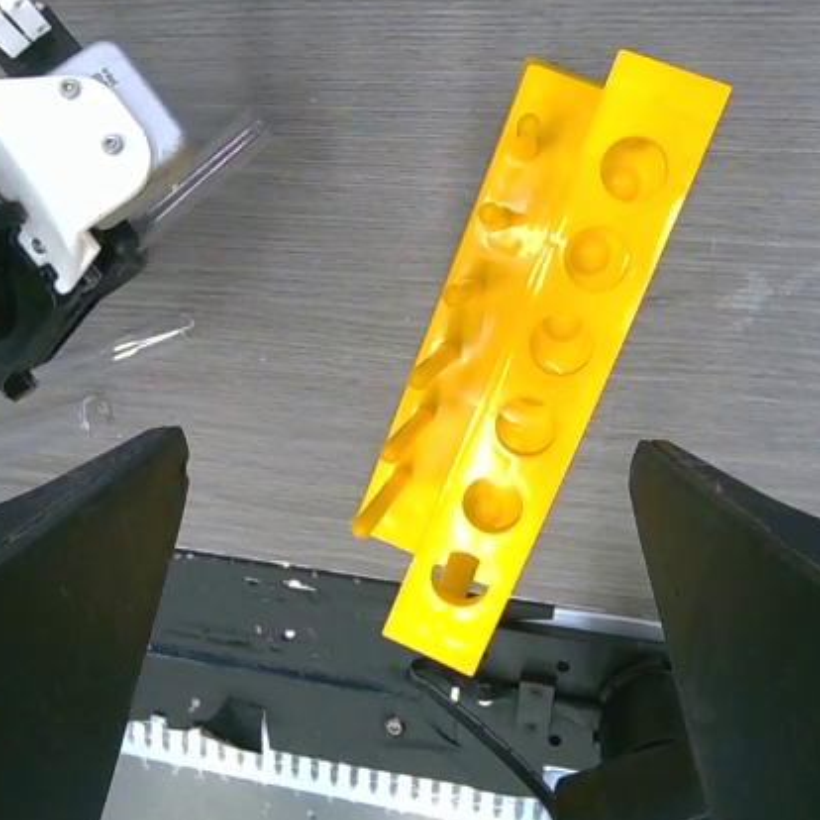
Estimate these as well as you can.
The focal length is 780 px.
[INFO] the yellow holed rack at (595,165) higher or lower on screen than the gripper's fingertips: higher
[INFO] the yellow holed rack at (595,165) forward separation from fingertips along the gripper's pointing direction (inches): 5.3
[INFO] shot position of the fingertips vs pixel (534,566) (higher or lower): higher
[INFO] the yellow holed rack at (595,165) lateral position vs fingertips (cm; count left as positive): -6.1
